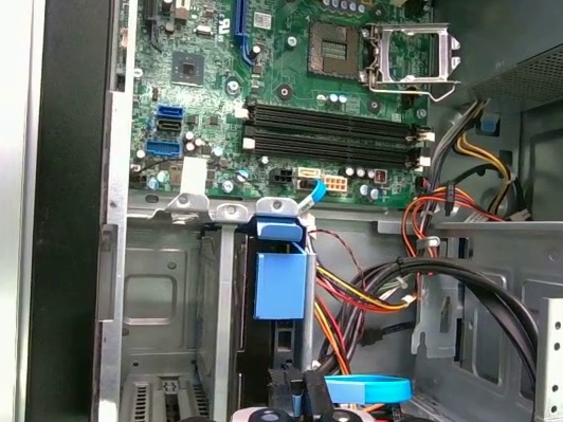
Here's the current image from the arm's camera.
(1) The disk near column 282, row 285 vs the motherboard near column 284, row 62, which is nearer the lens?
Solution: the disk
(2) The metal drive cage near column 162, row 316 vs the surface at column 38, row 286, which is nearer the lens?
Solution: the surface at column 38, row 286
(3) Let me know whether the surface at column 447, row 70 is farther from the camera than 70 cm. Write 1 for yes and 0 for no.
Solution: 0
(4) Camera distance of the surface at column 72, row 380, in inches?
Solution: 5.1 in
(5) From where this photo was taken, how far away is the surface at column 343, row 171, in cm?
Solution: 32.5 cm
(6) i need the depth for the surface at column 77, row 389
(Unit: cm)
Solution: 12.9 cm
